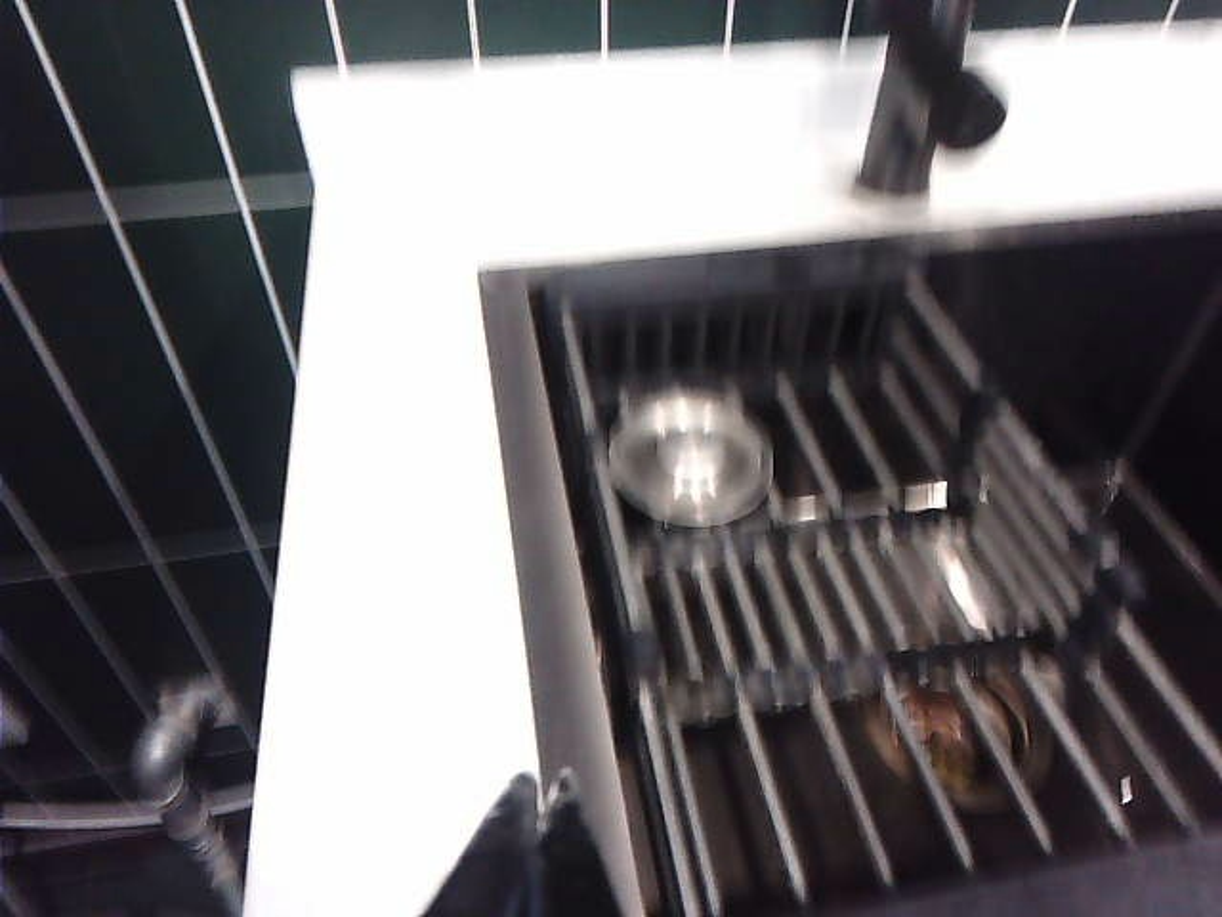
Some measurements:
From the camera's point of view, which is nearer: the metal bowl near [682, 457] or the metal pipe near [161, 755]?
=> metal bowl
